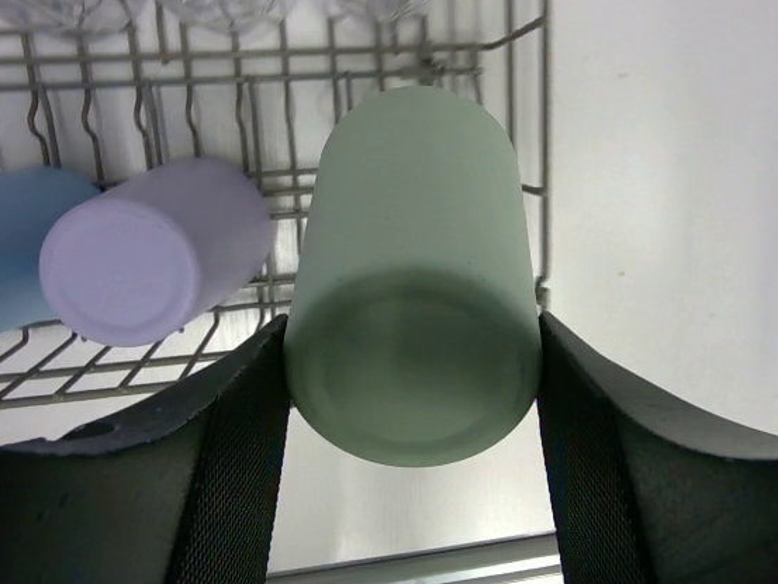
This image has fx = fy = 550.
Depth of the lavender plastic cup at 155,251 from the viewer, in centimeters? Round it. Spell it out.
twenty-one centimetres
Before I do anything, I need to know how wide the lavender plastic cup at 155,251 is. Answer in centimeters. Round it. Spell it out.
six centimetres
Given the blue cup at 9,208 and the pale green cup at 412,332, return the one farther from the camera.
the blue cup
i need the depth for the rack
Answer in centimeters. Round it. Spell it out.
thirty-two centimetres
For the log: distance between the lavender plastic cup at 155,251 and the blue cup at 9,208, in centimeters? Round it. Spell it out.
nine centimetres
